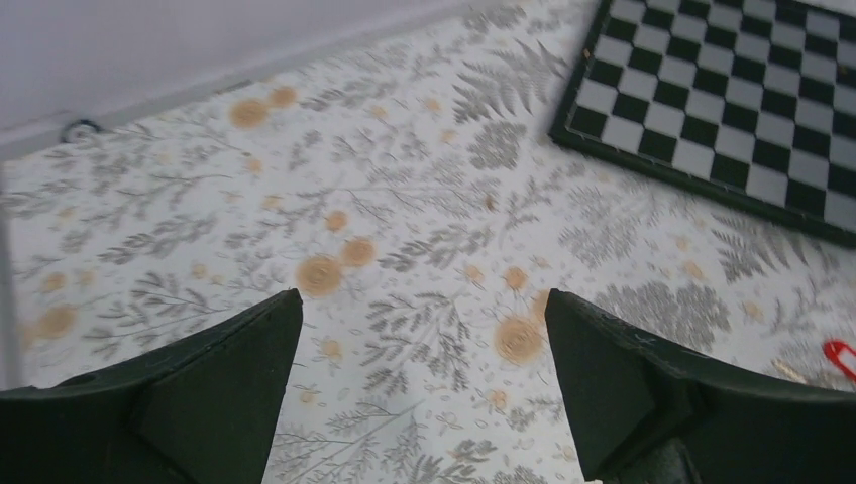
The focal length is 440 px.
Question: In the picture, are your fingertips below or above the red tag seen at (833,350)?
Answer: Above

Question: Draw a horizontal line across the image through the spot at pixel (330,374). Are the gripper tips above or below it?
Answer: Above

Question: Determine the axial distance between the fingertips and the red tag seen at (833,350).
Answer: Approx. 8.8 centimeters

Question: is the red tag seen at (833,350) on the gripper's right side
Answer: Yes

